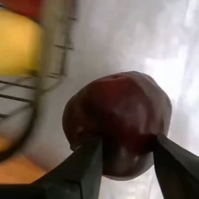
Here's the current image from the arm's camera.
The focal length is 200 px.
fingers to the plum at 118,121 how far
2.0cm.
